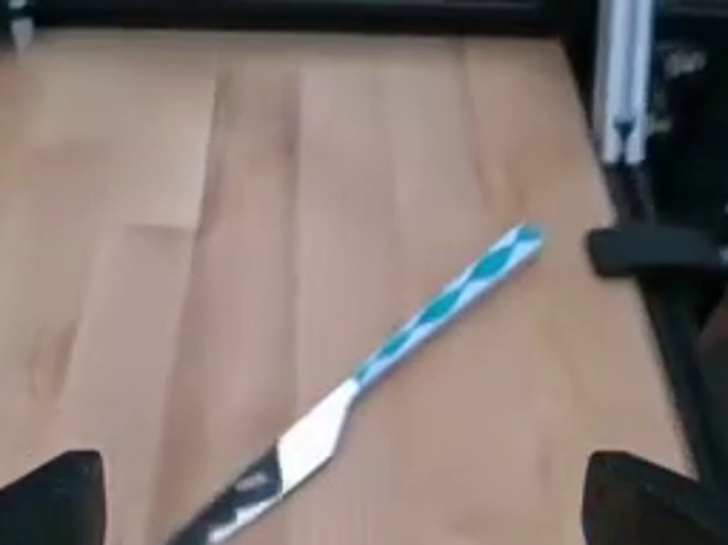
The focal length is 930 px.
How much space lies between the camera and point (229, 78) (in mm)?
507

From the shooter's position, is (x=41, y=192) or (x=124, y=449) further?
(x=41, y=192)

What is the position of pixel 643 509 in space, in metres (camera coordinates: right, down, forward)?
(0.028, 0.024, 0.095)

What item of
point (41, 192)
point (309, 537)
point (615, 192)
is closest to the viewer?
point (309, 537)

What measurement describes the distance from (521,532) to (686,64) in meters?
0.333

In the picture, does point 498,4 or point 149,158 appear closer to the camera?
point 149,158

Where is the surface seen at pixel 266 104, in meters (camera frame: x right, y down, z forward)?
(-0.052, -0.088, 0.493)

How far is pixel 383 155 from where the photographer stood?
47.1 centimetres

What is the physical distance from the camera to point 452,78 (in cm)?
52.0

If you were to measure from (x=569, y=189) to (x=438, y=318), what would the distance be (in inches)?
4.59

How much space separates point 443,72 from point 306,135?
0.095 metres

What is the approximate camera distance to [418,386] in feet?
1.221

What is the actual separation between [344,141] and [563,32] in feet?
0.518

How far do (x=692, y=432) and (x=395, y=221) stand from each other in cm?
15.8

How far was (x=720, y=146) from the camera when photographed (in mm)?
591

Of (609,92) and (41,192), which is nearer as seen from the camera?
(41,192)

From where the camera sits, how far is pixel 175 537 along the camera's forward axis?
0.316 metres

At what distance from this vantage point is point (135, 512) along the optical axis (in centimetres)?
32.2

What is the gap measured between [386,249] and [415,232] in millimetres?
18

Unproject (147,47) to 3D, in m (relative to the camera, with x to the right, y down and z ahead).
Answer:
(-0.124, -0.127, 0.523)

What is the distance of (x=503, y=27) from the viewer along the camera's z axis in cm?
54.8

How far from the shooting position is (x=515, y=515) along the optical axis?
336 millimetres

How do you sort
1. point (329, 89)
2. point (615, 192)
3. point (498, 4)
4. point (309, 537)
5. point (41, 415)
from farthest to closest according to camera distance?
point (498, 4)
point (329, 89)
point (615, 192)
point (41, 415)
point (309, 537)
